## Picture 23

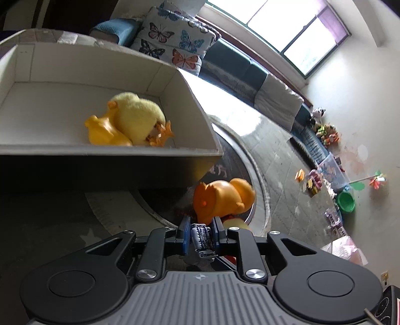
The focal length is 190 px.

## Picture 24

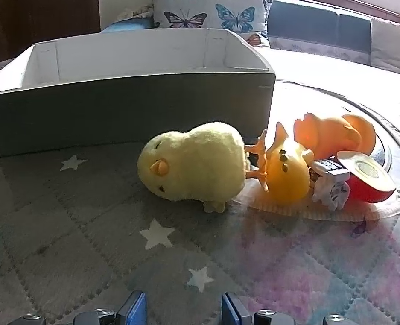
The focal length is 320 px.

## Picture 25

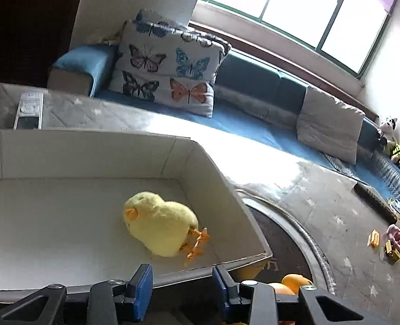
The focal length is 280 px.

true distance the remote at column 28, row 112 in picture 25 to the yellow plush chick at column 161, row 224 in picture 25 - 12.5 in.
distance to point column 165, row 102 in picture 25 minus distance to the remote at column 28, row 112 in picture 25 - 43.9 in.
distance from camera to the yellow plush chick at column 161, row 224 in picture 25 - 9.7 in.
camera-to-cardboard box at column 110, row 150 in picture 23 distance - 4.8 in.
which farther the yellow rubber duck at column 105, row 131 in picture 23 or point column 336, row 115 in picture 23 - Point column 336, row 115 in picture 23.
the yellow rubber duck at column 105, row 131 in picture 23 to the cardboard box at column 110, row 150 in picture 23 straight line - 2.2 in.
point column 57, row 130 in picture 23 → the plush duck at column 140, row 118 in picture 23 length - 4.1 in.
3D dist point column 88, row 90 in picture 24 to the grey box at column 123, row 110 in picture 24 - 1.4 in.
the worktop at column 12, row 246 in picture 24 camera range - 7.3 in.
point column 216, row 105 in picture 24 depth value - 11.2 in.
